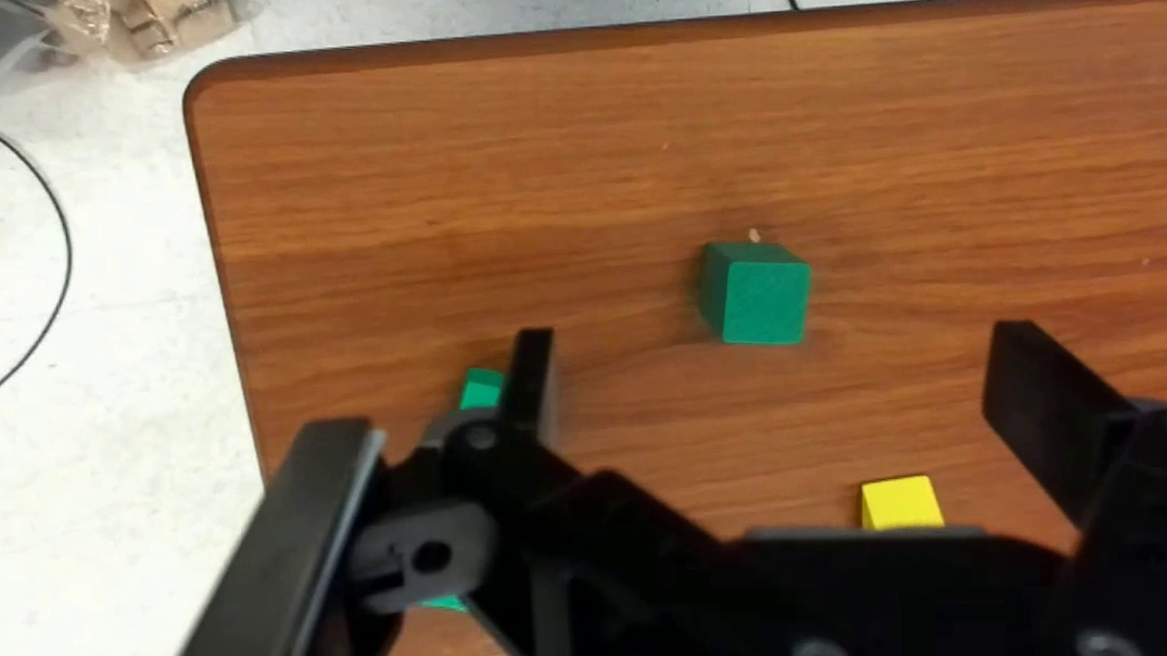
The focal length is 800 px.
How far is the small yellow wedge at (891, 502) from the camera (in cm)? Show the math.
Actual span ≈ 3.2 cm
Endpoints: (861, 504), (938, 500)
Span in pixels = sqrt((938 - 861)^2 + (504 - 500)^2) = 77 px
Distance from the camera = focal length * actual span / span in pixels = 800 * 3.2 / 77 = 33.2 cm
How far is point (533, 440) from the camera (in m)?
0.11
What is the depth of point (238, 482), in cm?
103.7
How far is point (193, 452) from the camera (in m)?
1.01
